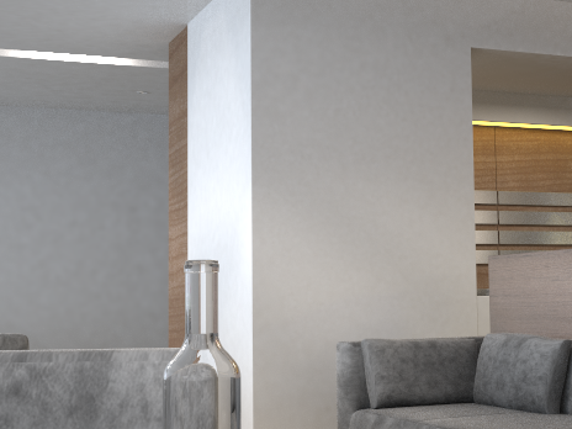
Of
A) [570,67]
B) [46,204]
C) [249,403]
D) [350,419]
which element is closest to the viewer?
[350,419]

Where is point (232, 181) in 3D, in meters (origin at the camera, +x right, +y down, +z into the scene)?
(-0.28, -0.17, 5.76)

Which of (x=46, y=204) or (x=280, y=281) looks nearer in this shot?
(x=280, y=281)

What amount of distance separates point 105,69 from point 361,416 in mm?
4251

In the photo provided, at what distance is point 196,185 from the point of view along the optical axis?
6.46 m

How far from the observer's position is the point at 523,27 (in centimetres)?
603

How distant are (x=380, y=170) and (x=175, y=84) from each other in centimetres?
191

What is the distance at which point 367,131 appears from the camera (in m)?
5.67

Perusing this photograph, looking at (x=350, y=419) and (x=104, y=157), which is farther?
(x=104, y=157)

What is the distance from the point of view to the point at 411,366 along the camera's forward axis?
4.72 metres

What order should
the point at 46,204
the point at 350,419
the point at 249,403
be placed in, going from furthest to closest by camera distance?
the point at 46,204 → the point at 249,403 → the point at 350,419

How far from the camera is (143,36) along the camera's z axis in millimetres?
7061

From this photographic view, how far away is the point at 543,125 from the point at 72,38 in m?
3.16

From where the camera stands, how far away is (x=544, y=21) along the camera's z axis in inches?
239

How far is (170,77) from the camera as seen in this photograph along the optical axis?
717cm

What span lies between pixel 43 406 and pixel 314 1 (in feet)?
15.5

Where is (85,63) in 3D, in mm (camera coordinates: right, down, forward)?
(-1398, -1064, 7868)

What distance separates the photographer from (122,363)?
1.10 metres

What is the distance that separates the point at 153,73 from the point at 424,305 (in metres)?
3.38

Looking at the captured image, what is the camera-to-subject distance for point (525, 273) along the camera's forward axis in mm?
4915

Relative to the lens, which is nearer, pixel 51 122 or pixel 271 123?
pixel 271 123

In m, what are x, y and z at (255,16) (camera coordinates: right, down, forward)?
(-0.15, -0.99, 5.51)

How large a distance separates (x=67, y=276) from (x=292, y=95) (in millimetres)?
4628
